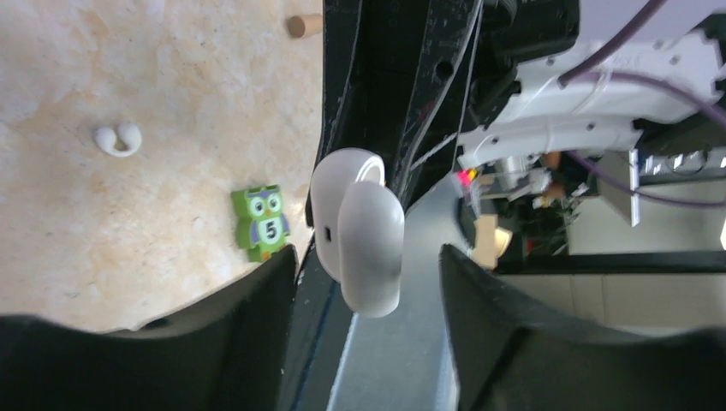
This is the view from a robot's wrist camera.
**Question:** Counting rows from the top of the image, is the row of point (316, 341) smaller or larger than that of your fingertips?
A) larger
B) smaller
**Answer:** A

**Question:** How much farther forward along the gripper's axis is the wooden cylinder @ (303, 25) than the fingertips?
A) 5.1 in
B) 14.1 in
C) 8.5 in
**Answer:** B

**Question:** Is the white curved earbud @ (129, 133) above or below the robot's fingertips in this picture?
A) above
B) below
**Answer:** A

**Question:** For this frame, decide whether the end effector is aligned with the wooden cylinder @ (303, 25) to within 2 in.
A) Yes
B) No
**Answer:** B

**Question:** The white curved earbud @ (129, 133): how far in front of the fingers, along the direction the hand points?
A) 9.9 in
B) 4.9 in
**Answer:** B

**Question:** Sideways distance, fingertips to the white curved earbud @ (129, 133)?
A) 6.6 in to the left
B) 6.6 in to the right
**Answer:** A

